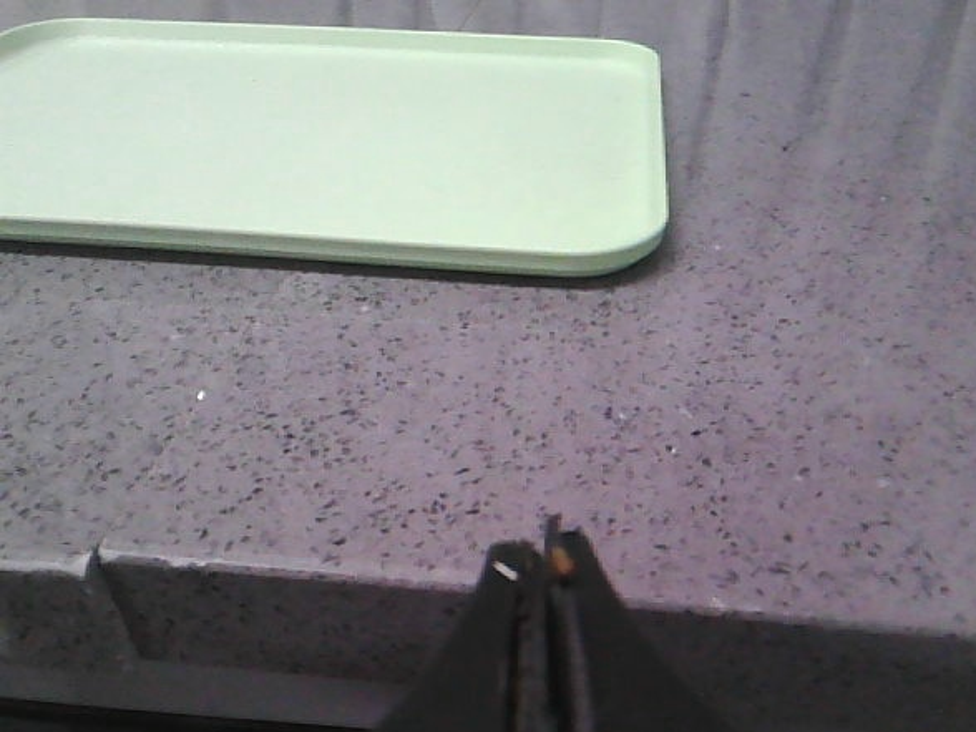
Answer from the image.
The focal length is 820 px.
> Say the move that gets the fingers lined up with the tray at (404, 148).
58 millimetres left / 40 millimetres up
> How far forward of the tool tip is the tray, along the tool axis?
274 millimetres
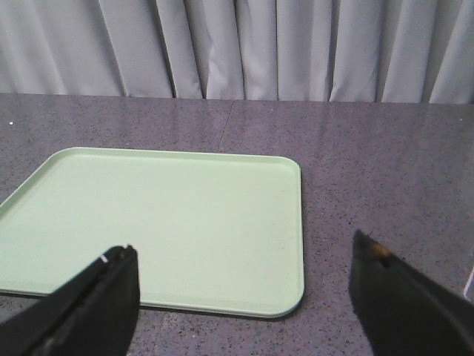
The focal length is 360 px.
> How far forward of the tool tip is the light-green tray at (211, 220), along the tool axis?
289 millimetres
